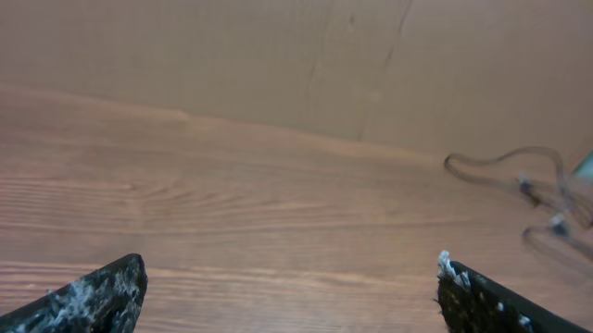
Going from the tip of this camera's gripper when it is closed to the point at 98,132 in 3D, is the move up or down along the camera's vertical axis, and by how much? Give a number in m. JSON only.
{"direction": "up", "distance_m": 0.085}

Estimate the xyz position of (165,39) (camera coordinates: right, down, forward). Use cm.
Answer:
(-22.7, -22.0, 51.3)

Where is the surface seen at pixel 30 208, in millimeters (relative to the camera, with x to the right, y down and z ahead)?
(-268, 42, 299)

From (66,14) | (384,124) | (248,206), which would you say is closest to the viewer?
(248,206)

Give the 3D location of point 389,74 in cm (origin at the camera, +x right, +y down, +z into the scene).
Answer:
(18.8, -19.0, 61.3)

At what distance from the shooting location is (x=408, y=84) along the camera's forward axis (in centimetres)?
63.0

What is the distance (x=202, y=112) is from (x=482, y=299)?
1.911ft

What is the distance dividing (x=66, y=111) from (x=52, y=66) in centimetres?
10.1

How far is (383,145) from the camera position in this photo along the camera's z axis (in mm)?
682

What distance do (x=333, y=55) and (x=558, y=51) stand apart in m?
0.501

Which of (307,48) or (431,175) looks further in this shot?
(431,175)

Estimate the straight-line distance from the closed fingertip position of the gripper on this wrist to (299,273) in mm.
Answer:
229

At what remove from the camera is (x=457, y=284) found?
8.6cm

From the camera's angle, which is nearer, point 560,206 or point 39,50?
point 39,50

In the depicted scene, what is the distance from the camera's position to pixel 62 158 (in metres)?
0.376

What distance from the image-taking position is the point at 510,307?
66 mm

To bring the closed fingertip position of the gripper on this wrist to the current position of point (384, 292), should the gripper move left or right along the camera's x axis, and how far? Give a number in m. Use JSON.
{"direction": "right", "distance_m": 0.093}

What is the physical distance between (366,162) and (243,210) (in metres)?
0.297

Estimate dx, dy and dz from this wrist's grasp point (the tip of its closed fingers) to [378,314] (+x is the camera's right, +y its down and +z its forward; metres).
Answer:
(0.080, 0.110, 0.197)

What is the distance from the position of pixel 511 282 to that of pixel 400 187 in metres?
0.208

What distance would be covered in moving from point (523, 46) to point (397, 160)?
358mm

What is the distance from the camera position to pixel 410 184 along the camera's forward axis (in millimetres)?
547

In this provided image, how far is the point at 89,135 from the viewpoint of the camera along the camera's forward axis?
43.2 cm

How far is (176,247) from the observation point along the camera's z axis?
30.1cm

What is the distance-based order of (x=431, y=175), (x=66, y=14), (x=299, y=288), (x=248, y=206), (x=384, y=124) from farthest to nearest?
(x=384, y=124)
(x=431, y=175)
(x=66, y=14)
(x=248, y=206)
(x=299, y=288)

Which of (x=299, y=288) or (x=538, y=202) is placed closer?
(x=299, y=288)

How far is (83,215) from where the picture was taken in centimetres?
30.7
